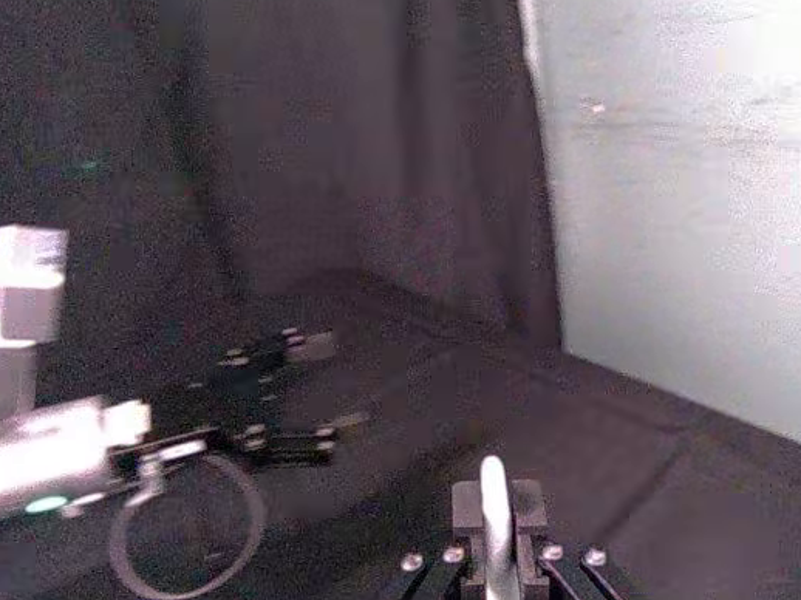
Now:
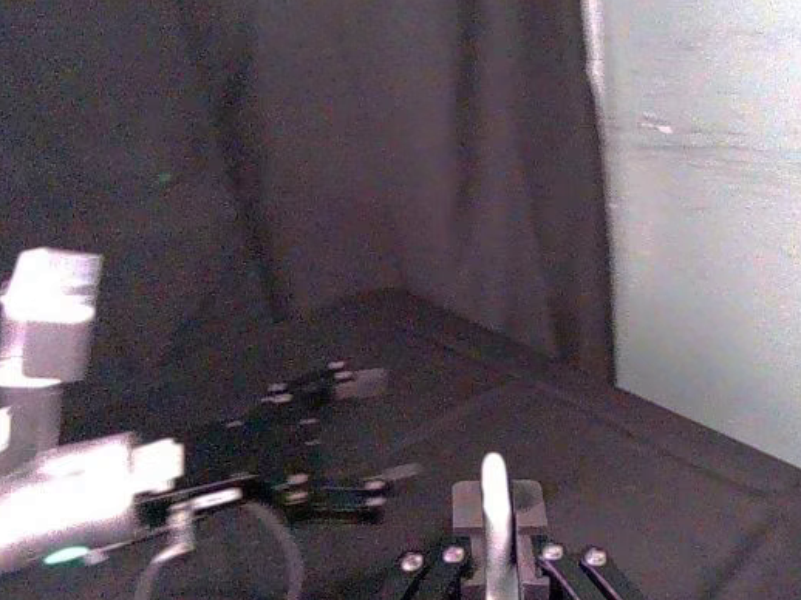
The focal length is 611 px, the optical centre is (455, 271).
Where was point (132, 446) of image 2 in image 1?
[103, 406]
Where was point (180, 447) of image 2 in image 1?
[146, 407]
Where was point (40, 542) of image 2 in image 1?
[22, 492]
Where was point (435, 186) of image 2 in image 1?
[384, 169]
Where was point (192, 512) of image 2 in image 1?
[160, 463]
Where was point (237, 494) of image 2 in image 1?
[201, 445]
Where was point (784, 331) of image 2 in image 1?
[711, 292]
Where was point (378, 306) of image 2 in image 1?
[333, 286]
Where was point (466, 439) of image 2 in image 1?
[415, 399]
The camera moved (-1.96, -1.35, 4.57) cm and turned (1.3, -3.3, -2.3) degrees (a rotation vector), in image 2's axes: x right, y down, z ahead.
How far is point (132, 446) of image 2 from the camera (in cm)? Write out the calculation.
Same point in image 1: (103, 406)
Lens distortion: small
Corrected for the turn = (103, 406) rotated by (-1.3, 3.3, 2.3) degrees = (142, 403)
Disparity in y = 403 - 446 = -43 px
Pixels from centre = 403 - 271 = 132 px
Depth = (focal length * move down - pixels from centre * move ahead) / disparity = (611 * (-1.35) - 132 * 4.57) / (-43) = (-824.85 - 603.24) / (-43) = -1428.09 / (-43) = 33.2 cm
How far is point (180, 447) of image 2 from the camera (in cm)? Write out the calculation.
Same point in image 1: (146, 407)
Lens distortion: small
Corrected for the turn = (146, 407) rotated by (-1.3, 3.3, 2.3) degrees = (182, 406)
Disparity in y = 406 - 447 = -41 px
Pixels from centre = 406 - 271 = 135 px
Depth = (focal length * move down - pixels from centre * move ahead) / disparity = (611 * (-1.35) - 135 * 4.57) / (-41) = (-824.85 - 616.95) / (-41) = -1441.8 / (-41) = 35.2 cm
